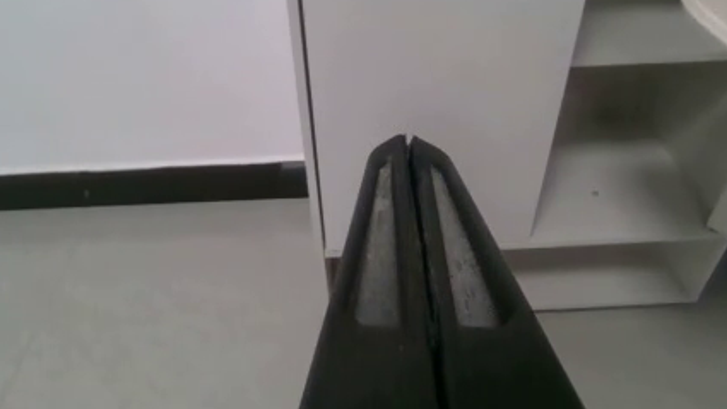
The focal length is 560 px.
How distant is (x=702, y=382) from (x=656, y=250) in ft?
0.50

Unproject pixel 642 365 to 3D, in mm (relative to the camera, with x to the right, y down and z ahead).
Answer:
(299, 173, 602)

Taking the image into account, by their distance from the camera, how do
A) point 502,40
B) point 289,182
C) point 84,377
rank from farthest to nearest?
1. point 289,182
2. point 84,377
3. point 502,40

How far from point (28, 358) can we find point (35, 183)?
0.765 feet

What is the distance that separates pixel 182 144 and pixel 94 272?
189mm

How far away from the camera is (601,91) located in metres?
0.70

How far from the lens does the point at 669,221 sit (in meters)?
0.58

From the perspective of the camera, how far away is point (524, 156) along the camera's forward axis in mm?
482

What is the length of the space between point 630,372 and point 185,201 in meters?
0.57

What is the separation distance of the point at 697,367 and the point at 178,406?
0.55m

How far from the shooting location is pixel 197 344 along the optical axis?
0.61m

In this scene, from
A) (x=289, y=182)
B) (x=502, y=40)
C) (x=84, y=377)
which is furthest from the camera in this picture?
(x=289, y=182)

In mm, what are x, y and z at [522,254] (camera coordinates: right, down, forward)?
(184, 57, 650)

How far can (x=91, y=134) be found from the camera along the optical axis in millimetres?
686

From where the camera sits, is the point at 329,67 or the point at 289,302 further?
the point at 289,302

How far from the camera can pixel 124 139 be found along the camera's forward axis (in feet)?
2.27

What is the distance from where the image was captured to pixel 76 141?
0.69m

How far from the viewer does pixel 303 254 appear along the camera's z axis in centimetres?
69.6

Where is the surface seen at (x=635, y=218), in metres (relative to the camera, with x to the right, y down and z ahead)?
(0.287, 0.014, 0.587)

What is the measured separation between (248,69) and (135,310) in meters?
0.31

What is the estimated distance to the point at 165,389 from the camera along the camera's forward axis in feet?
1.90

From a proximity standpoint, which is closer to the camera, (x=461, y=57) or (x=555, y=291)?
(x=461, y=57)
